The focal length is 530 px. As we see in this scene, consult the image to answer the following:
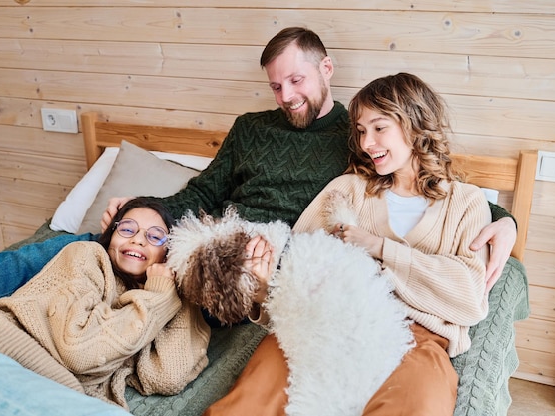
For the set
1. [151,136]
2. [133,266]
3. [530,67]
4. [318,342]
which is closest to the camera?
[318,342]

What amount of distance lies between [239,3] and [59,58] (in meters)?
0.93

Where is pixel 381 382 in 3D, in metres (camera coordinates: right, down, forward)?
(0.23, 0.38, 1.16)

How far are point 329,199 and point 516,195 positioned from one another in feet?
2.22

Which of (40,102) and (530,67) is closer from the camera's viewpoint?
(530,67)

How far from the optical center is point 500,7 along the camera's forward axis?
67.8 inches

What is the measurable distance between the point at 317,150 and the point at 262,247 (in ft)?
2.05

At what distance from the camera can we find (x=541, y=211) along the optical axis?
1874 millimetres

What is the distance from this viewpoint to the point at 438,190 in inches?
59.0

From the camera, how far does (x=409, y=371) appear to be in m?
1.18

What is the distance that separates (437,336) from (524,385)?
0.96 metres

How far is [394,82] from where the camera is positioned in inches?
59.8

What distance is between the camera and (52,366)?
113cm

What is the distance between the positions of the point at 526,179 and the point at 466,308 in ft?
2.14

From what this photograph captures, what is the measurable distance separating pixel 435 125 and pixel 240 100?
91 cm

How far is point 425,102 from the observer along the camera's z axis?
59.6 inches

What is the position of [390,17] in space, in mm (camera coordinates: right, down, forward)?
(393, -661, 1851)

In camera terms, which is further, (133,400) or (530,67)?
(530,67)

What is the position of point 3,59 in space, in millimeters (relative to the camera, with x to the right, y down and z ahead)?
(-1290, -700, 2530)

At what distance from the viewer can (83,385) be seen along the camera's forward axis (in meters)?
1.22

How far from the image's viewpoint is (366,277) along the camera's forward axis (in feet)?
4.01

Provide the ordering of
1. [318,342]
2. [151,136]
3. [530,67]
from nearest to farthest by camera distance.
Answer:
[318,342], [530,67], [151,136]

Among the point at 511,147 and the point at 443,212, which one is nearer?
the point at 443,212
